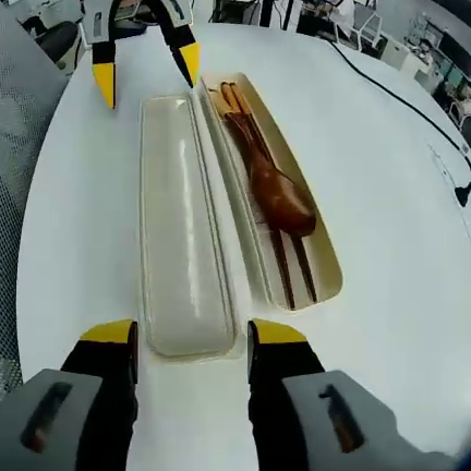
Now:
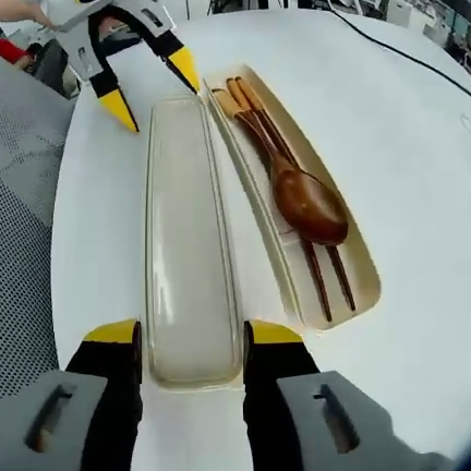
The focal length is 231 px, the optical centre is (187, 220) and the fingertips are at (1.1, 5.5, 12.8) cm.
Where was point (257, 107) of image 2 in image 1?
[246, 111]
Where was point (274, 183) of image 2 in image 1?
[252, 179]
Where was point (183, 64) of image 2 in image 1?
[190, 58]
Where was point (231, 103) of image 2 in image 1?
[223, 103]
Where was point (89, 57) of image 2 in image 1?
[102, 24]
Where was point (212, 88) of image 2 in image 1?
[208, 87]
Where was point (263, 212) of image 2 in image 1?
[242, 202]
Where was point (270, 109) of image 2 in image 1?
[258, 115]
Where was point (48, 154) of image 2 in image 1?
[32, 124]
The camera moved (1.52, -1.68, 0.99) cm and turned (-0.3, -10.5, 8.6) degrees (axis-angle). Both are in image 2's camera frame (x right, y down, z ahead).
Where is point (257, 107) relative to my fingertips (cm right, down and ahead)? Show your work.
Match in image 1: (246, 111)
Lens distortion: too large to triangulate
Depth ≈ 18.0 cm
Right of the camera ≈ 6.2 cm
Down from the camera ≈ -10.1 cm
Offset = (right, down, depth) - fingertips = (6.2, -10.1, 18.0) - (1.1, 5.5, 12.8) = (5.1, -15.6, 5.2) cm
Is that point where the fingertips would close? no
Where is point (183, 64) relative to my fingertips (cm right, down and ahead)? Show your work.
Match in image 1: (190, 58)
Lens distortion: too large to triangulate
Depth ≈ 17.7 cm
Right of the camera ≈ -0.3 cm
Down from the camera ≈ -14.3 cm
Offset = (right, down, depth) - fingertips = (-0.3, -14.3, 17.7) - (1.1, 5.5, 12.8) = (-1.4, -19.8, 4.9) cm
Is that point where the fingertips would close? no
